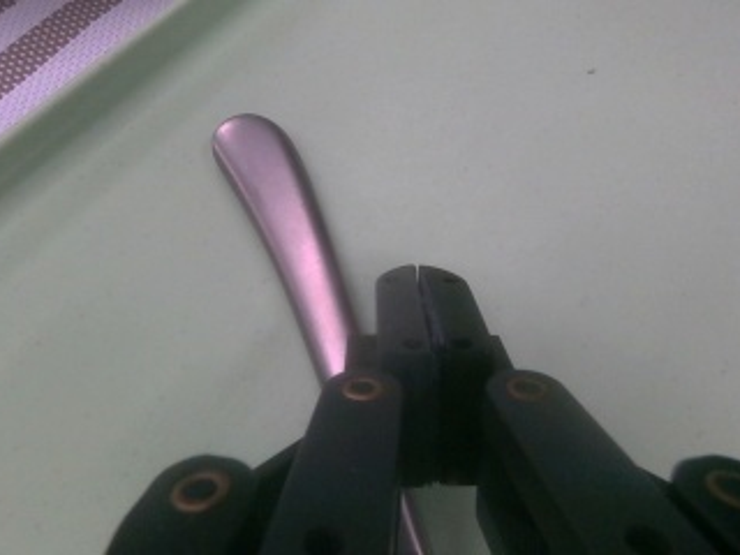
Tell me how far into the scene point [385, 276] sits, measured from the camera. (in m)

roughly 0.098 m

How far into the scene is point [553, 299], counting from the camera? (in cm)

roughly 11.9 cm

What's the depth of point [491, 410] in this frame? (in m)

roughly 0.067 m

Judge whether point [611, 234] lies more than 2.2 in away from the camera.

yep

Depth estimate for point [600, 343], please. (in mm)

roughly 117 mm

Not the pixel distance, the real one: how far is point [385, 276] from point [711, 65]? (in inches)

roughly 4.9 in

